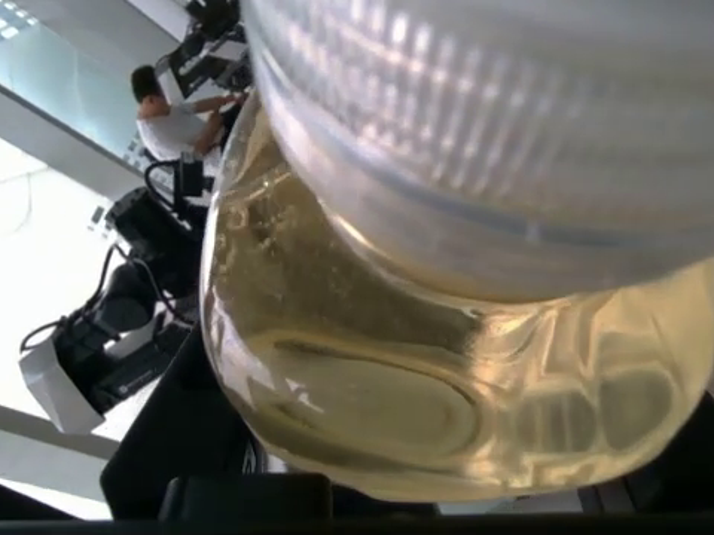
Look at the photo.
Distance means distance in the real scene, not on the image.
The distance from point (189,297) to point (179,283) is 0.9 inches.
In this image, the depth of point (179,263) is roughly 21.7 inches.
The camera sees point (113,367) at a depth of 23.5 inches.
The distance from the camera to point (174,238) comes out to 21.3 inches.
